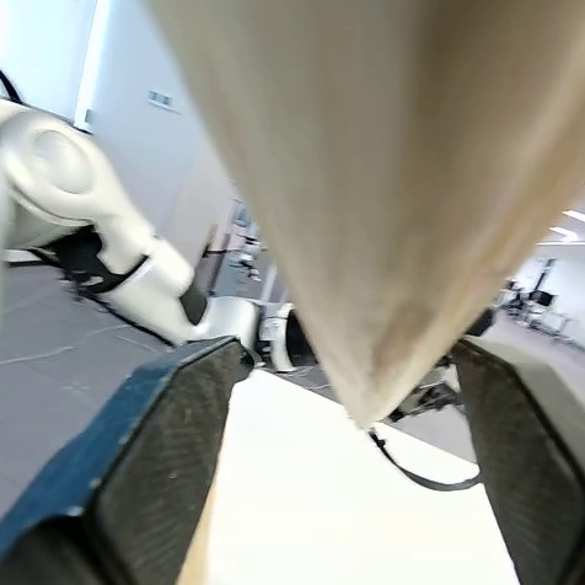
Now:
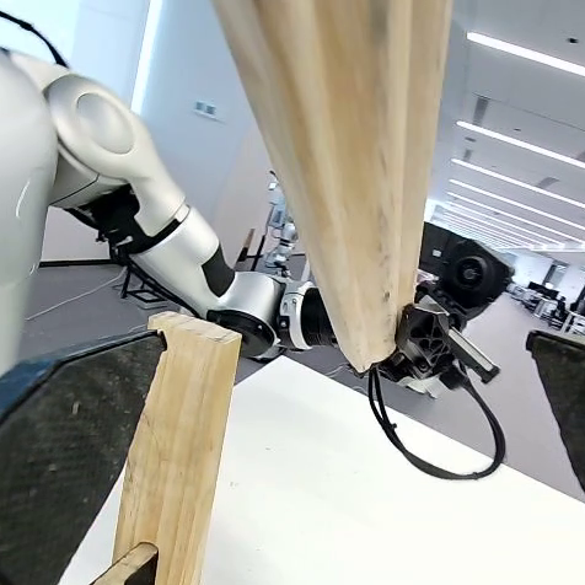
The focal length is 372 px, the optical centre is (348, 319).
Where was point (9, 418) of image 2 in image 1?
on the gripper
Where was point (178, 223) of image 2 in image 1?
[148, 257]
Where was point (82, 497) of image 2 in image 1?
on the gripper
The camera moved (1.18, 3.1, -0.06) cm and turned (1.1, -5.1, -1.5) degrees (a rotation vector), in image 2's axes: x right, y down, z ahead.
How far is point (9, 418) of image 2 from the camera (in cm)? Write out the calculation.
Match in image 1: it moves with the camera, so can't triangulate
Depth by eye ≈ 5.0 cm
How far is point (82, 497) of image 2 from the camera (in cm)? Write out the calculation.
Match in image 1: it moves with the camera, so can't triangulate
Depth by eye ≈ 6.7 cm
